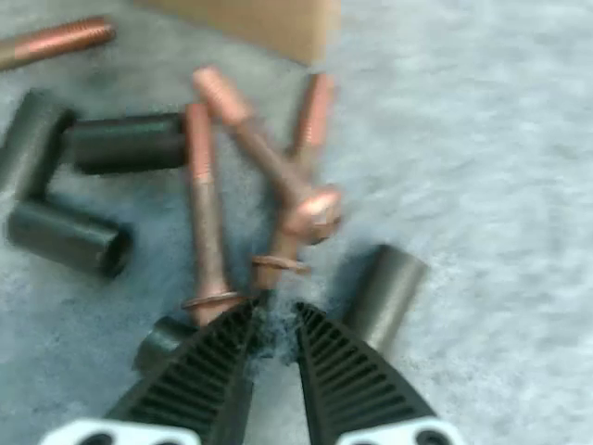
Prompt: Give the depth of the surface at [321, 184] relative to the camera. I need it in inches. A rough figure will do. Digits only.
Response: 6

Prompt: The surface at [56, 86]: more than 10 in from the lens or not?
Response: no

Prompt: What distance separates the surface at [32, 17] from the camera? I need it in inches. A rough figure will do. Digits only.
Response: 6

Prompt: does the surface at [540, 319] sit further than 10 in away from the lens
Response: no

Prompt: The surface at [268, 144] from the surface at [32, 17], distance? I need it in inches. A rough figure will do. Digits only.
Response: 4

